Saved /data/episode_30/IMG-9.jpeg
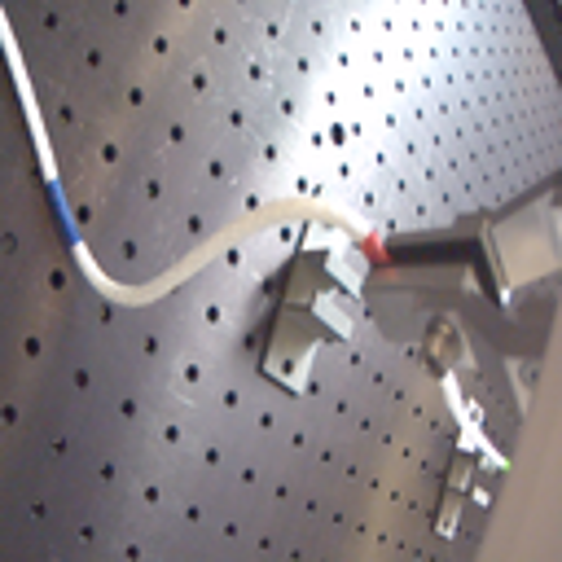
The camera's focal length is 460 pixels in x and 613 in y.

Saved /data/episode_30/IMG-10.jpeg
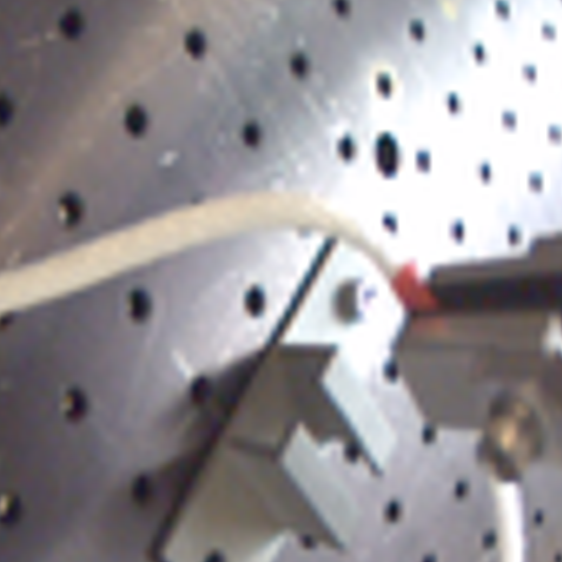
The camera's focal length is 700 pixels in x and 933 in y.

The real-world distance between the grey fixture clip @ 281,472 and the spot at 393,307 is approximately 72 millimetres.
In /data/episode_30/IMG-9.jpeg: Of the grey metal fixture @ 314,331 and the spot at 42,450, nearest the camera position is the spot at 42,450.
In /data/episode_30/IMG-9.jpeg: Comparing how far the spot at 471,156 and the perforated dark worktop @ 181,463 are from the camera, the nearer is the perforated dark worktop @ 181,463.
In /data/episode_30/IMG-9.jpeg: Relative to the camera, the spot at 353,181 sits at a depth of 281 millimetres.
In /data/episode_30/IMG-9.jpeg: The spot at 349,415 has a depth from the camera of 279 millimetres.
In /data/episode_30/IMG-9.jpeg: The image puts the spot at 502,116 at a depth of 404 millimetres.
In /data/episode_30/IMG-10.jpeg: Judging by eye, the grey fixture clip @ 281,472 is 160 millimetres from the camera.
